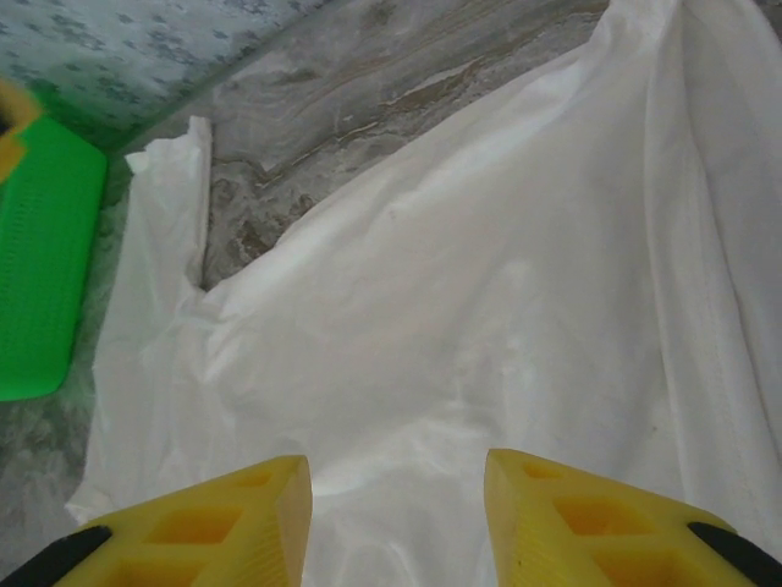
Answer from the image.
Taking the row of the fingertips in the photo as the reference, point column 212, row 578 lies below it.
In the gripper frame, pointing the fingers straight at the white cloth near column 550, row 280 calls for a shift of 3.0 inches right and 0.8 inches down.
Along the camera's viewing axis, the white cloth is 9.1 inches out.
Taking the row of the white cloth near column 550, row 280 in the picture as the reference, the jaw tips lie below it.
